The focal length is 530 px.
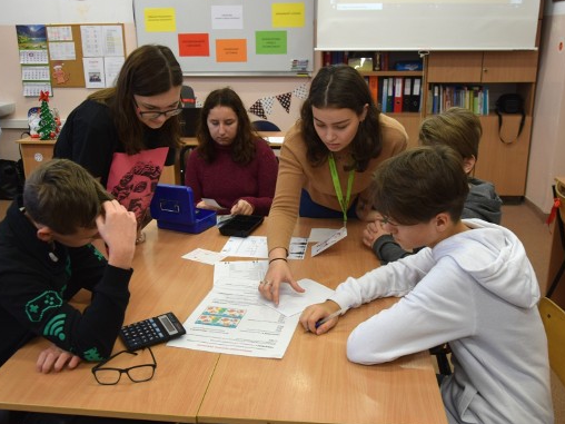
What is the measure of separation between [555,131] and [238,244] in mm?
3704

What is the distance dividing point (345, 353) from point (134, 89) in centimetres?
111

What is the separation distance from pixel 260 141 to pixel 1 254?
5.56 feet

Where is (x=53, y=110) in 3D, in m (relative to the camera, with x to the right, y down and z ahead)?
(-2.38, -1.06, 5.50)

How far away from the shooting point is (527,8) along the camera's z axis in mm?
4728

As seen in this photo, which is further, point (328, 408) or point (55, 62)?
point (55, 62)

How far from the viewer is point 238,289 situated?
159 cm

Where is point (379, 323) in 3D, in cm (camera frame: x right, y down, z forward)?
(22, 25, 122)

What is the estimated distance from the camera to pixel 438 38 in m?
4.88

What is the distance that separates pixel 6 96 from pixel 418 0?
4.28 metres

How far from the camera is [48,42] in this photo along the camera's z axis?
537 centimetres

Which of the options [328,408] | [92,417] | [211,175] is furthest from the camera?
[211,175]

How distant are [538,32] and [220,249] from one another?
14.0 ft

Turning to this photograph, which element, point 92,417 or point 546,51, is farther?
point 546,51

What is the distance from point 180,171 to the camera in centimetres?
413

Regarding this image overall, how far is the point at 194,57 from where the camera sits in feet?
17.3

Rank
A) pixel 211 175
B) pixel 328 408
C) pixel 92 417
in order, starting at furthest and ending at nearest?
pixel 211 175, pixel 92 417, pixel 328 408

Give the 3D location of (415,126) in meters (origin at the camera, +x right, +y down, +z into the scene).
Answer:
(1.29, -0.83, 5.18)

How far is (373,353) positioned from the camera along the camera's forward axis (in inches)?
47.5

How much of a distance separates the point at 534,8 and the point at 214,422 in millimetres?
4889

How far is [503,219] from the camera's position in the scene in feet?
15.5

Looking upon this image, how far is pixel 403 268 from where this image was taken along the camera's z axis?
5.06 ft

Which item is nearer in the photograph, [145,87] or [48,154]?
[145,87]
